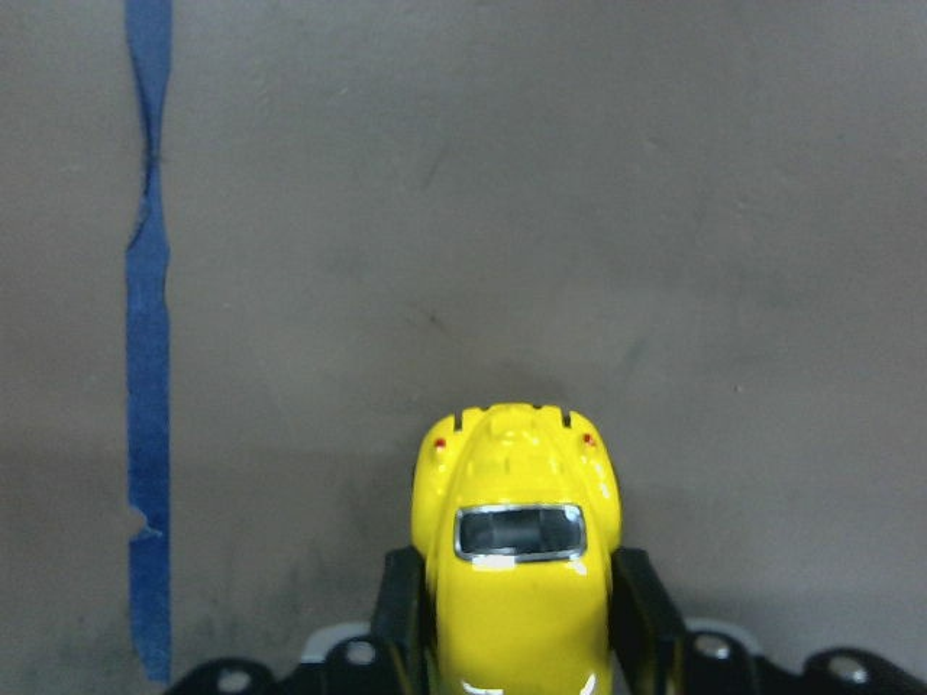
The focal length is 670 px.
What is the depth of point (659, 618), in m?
0.124
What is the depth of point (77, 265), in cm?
15.5
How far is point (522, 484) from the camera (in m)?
0.140
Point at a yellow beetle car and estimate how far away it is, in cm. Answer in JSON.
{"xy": [516, 506], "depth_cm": 13.8}
